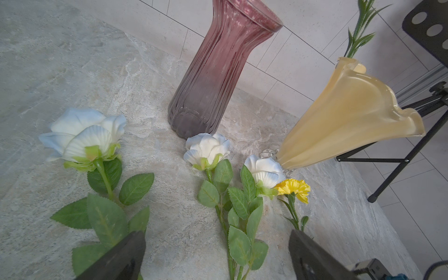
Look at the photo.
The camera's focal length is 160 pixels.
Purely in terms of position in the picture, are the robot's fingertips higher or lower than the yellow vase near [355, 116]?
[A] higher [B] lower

[B] lower

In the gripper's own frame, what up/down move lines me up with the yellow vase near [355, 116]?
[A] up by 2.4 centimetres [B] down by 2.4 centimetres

[A] up by 2.4 centimetres

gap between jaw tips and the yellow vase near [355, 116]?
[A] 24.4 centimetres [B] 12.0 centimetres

[A] 24.4 centimetres

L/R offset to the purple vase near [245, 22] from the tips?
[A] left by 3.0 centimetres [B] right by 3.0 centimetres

[B] right by 3.0 centimetres

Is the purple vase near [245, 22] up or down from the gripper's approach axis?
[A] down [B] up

[B] up

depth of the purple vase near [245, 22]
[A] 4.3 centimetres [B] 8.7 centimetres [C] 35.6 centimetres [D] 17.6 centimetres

[D] 17.6 centimetres

